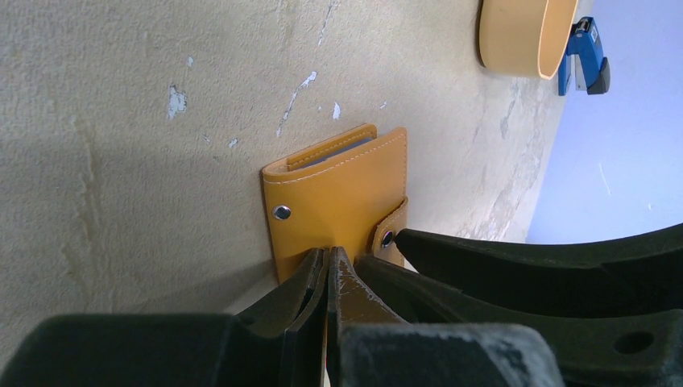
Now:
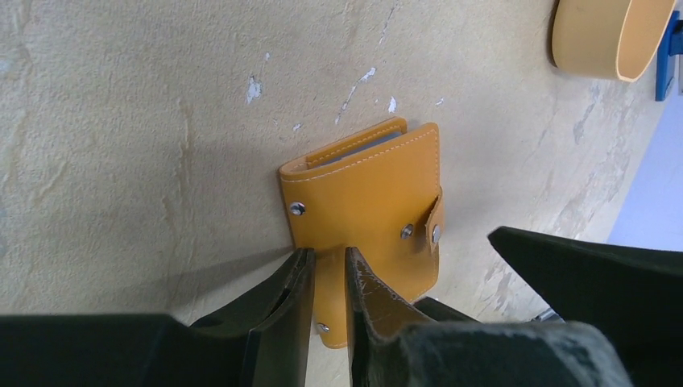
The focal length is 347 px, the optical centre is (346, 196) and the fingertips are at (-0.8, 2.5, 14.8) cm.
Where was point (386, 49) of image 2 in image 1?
[326, 51]
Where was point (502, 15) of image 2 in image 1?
[435, 16]
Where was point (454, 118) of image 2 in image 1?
[398, 121]
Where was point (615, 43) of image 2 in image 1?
[536, 44]
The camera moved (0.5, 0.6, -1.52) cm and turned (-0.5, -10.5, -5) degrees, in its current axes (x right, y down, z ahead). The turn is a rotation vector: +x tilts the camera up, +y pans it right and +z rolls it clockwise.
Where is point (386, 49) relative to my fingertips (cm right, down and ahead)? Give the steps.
Match in image 1: (326, 51)
Lens distortion: small
Without the rotation = (326, 51) rotated by (0.5, 10.5, 5) degrees = (403, 48)
Parallax in x = 403 - 386 = 17 px
Pixels from centre = 403 - 346 = 57 px
Depth = (focal length * move right - pixels from centre * move ahead) / parallax = (347 * 0.5 - 57 * (-1.52)) / 17 = (173.5 - (-86.64)) / 17 = 260.14 / 17 = 15.3 cm
Right of the camera = (x - centre x) * depth / focal length = (386 - 346) * 15.3 / 347 = 1.8 cm
Down from the camera = (y - centre y) * depth / focal length = (49 - 196) * 15.3 / 347 = -6.5 cm
From the fingertips = (right, down, depth) - fingertips = (1.8, -6.5, 15.3) - (-0.8, 2.5, 14.8) = (2.6, -9.0, 0.5) cm
Between the fingers? no
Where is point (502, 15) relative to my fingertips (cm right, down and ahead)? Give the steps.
Match in image 1: (435, 16)
Lens distortion: small
Without the rotation = (435, 16) rotated by (0.5, 10.5, 5) degrees = (525, 11)
Parallax in x = 525 - 502 = 23 px
Pixels from centre = 525 - 346 = 179 px
Depth = (focal length * move right - pixels from centre * move ahead) / parallax = (347 * 0.5 - 179 * (-1.52)) / 23 = (173.5 - (-272.08)) / 23 = 445.58 / 23 = 19.4 cm
Right of the camera = (x - centre x) * depth / focal length = (502 - 346) * 19.4 / 347 = 8.7 cm
Down from the camera = (y - centre y) * depth / focal length = (15 - 196) * 19.4 / 347 = -10.1 cm
From the fingertips = (right, down, depth) - fingertips = (8.7, -10.1, 19.4) - (-0.8, 2.5, 14.8) = (9.5, -12.6, 4.6) cm
Between the fingers? no
